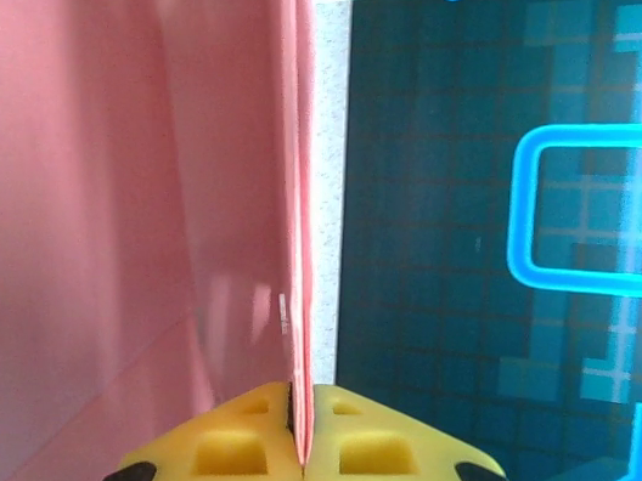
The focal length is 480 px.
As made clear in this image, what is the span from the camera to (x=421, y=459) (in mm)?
65

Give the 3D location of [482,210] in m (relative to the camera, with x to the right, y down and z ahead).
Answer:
(0.134, -0.025, 0.405)

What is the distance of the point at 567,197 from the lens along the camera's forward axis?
388 mm

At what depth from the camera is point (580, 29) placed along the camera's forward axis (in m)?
0.37

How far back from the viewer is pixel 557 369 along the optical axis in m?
0.40

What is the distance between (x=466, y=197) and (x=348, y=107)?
12.9 cm

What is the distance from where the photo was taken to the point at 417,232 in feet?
1.38

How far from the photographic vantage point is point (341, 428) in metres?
0.07

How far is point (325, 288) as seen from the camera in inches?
15.74

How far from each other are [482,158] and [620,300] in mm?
156

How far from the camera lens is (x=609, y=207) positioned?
381 millimetres

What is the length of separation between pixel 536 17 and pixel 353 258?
24.5 cm

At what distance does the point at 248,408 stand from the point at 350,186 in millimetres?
361

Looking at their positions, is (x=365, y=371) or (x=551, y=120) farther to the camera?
(x=365, y=371)

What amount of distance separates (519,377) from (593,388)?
0.06 m

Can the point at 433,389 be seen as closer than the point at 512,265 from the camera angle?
No

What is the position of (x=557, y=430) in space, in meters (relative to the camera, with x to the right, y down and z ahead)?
(0.198, 0.160, 0.408)

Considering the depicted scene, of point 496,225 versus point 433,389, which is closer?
point 496,225

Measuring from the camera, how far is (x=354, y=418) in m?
0.08

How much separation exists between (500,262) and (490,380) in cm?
10.3

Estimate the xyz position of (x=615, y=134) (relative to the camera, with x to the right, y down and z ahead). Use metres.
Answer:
(0.227, -0.082, 0.375)
